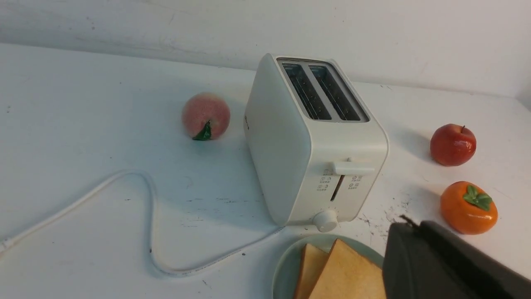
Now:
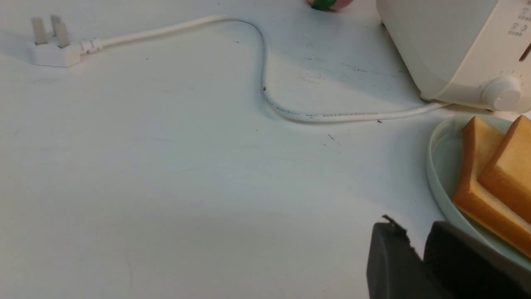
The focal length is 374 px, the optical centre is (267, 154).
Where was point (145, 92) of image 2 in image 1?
[54, 280]
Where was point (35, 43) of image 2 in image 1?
out of view
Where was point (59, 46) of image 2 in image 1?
out of view
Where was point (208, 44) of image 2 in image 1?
[104, 208]
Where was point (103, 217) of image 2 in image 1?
out of view
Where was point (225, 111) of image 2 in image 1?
[120, 281]
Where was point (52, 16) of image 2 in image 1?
out of view
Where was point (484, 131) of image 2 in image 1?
[312, 257]
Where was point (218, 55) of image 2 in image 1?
[113, 218]
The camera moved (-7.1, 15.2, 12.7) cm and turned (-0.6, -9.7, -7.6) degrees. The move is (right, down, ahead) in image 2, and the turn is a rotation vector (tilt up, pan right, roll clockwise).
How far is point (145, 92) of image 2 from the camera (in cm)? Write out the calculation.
In image 1: (54, 280)
Lens distortion: small
Without the rotation = (54, 280) rotated by (0.6, 9.7, 7.6) degrees = (119, 243)
Parallax in y = 243 − 92 = 151 px
Pixels from centre = 243 − 154 = 89 px
Depth = (focal length × move down − pixels from centre × move ahead) ÷ parallax = (374 × 15.2 − 89 × 12.7) ÷ 151 = (5684.8 − 1130.3) ÷ 151 = 4554.5 ÷ 151 = 30.2 cm
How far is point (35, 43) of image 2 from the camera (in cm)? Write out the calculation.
In image 1: out of view, so can't triangulate
Depth by eye ≈ 30.0 cm
